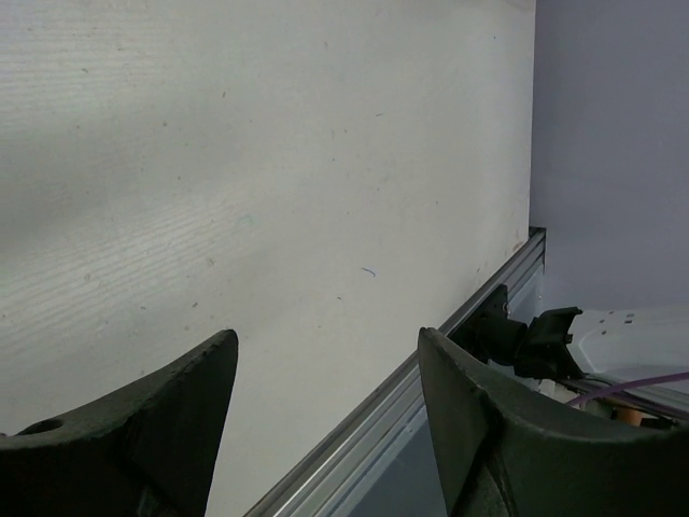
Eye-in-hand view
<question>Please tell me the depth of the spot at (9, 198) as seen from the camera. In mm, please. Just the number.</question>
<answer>189</answer>
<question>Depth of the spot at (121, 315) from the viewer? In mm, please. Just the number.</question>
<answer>235</answer>
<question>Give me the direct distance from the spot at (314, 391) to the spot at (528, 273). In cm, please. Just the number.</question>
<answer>53.3</answer>
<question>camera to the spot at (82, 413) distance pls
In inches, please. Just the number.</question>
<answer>3.1</answer>
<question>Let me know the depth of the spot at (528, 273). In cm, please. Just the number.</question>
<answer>76.2</answer>
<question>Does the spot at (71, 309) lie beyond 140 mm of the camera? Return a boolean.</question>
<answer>True</answer>
